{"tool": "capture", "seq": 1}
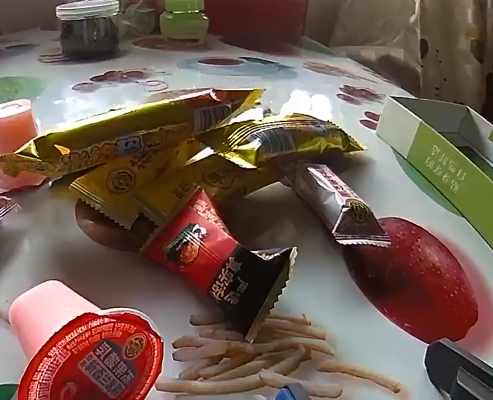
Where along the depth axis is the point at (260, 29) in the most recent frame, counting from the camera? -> 50.9 centimeters
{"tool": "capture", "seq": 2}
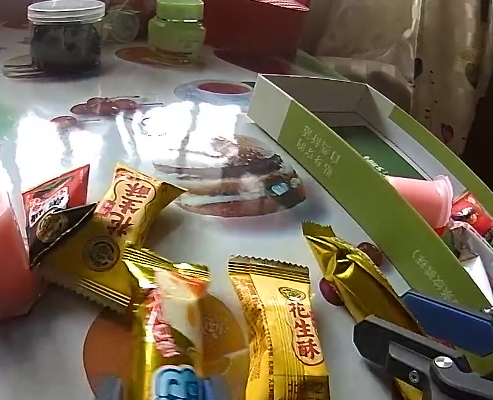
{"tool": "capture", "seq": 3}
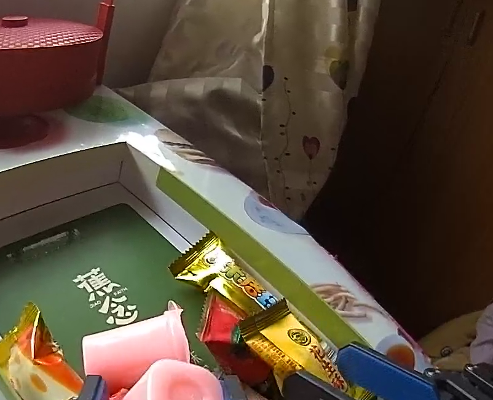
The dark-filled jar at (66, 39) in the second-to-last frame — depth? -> 28.6 centimeters
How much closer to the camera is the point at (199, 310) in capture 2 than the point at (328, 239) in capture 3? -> 81.5 centimeters
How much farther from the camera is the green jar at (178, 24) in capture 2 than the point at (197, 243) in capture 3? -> 13.4 centimeters
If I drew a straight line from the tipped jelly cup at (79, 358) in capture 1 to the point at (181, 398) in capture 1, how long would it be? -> 4.5 centimeters
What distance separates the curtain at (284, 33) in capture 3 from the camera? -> 60.3 centimeters
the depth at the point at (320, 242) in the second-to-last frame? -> 17.2 centimeters
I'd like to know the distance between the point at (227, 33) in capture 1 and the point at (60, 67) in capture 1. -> 25.2 centimeters
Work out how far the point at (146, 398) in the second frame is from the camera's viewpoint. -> 9.5 centimeters
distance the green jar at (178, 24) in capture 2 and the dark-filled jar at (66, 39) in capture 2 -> 11.5 centimeters
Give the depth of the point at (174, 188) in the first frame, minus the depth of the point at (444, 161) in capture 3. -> -63.5 centimeters
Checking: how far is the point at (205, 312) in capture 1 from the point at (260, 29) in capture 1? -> 47.1 centimeters
